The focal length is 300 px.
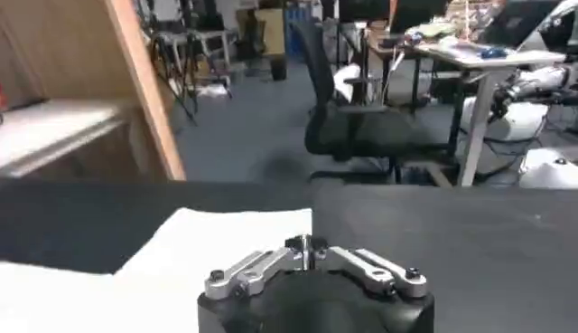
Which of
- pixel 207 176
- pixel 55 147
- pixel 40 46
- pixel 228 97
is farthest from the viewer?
pixel 228 97

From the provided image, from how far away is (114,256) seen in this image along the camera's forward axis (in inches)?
13.18

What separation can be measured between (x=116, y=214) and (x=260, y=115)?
3.17 m

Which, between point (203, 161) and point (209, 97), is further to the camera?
point (209, 97)

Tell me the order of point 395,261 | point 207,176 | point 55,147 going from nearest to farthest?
point 395,261, point 55,147, point 207,176

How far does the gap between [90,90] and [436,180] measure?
192.7cm

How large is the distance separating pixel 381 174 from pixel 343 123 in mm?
811

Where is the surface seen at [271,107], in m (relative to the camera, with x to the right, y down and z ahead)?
(-0.254, -0.807, 3.769)

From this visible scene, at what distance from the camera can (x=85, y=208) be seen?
429 mm

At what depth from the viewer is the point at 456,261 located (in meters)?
0.29

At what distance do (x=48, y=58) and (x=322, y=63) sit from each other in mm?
1196

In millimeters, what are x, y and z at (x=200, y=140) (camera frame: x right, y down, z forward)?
(-890, -294, 2901)

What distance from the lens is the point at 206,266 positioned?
31.1 cm

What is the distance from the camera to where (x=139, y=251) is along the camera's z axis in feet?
1.11

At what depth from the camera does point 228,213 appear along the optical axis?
15.49 inches

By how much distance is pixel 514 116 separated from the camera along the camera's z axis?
7.277ft

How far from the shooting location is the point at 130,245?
0.35 metres

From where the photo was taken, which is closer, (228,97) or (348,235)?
(348,235)

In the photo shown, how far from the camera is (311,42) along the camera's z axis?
1.38 m

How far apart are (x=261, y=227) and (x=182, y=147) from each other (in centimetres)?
262.9

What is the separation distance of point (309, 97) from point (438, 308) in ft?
13.21

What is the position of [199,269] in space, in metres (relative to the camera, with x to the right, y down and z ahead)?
(-0.097, 0.103, 0.309)

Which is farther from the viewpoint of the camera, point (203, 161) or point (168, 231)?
point (203, 161)
